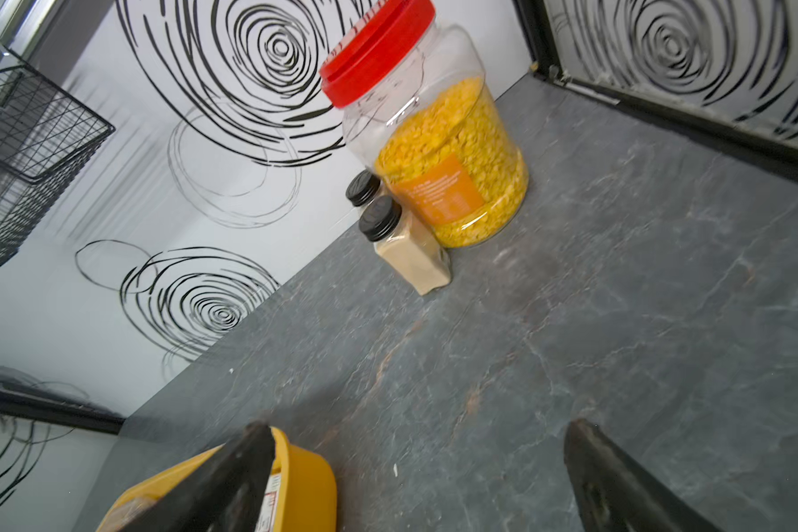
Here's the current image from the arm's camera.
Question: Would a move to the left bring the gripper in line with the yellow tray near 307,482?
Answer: Yes.

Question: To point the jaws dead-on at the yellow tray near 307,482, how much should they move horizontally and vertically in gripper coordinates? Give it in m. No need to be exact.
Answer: left by 0.09 and down by 0.16

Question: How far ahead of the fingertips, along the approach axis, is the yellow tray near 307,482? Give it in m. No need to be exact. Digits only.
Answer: 0.08

